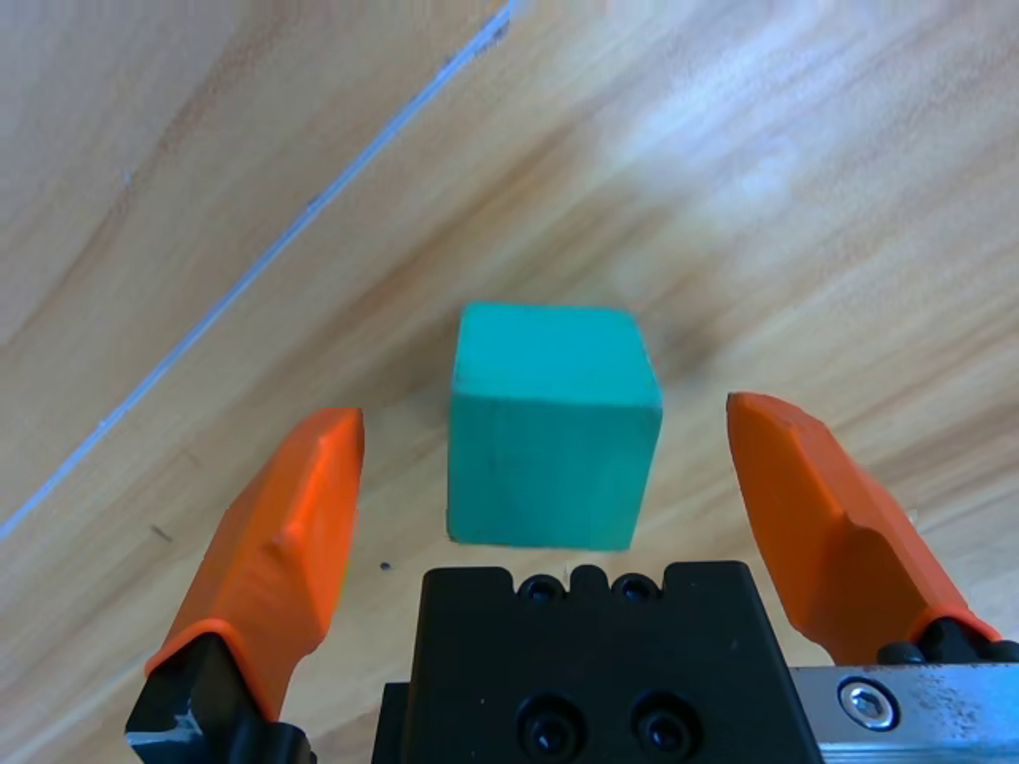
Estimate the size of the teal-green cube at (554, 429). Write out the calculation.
Actual size ≈ 5.4 cm
Edge pixels: (550, 546), (560, 307)
Apparent size = √((560 − 550)² + (546 − 307)²) = 239 px
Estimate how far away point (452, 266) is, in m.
0.146
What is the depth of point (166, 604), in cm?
21.6
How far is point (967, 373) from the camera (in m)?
0.160
